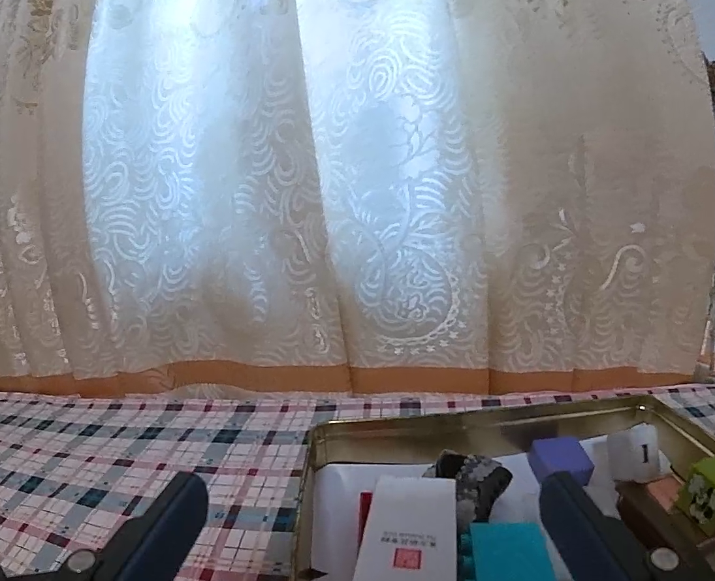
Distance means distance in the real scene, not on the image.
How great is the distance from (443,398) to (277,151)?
0.961ft

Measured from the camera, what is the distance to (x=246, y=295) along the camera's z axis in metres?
0.40

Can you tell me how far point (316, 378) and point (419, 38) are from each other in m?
0.36

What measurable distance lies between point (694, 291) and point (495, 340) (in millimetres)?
273

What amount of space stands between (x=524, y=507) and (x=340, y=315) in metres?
0.26

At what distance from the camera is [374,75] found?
0.34 metres

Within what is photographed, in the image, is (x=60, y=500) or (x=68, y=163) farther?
(x=68, y=163)

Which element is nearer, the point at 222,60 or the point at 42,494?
the point at 42,494

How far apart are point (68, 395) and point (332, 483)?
0.42m

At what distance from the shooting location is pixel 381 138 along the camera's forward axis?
13.95 inches

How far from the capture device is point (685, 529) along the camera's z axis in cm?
14.3

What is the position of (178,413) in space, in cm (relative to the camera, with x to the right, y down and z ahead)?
(-19.3, 12.4, 38.2)

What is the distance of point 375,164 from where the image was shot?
0.36 meters

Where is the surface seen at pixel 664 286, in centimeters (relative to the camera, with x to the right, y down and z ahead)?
(34.7, -2.2, 35.9)

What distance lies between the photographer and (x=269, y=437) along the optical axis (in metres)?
0.34

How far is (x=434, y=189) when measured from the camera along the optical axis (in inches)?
14.01

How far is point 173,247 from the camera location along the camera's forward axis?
415 millimetres

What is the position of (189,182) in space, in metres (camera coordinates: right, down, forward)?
(-0.186, -0.127, 0.410)

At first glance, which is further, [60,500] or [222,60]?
[222,60]

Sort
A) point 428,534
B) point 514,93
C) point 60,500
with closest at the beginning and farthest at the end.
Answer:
point 428,534 < point 60,500 < point 514,93

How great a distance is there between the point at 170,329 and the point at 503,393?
388mm

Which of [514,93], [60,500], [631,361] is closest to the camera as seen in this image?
[60,500]

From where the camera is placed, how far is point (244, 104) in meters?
0.35
